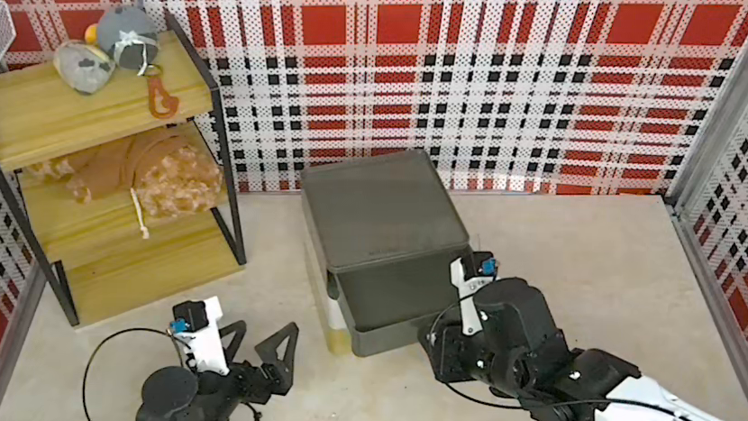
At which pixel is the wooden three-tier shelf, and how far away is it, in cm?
(122, 194), 95.5 cm
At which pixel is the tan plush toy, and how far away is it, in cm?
(164, 175), 89.8 cm
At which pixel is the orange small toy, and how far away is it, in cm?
(161, 104), 87.4 cm
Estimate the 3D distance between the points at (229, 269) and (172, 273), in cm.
9.8
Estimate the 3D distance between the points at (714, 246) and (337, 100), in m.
0.722
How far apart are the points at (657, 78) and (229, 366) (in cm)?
84.2
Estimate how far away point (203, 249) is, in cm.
115.1
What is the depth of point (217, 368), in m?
0.777
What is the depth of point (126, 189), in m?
0.947
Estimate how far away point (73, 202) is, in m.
0.910
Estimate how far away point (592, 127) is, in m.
1.184
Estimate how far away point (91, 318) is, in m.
1.067
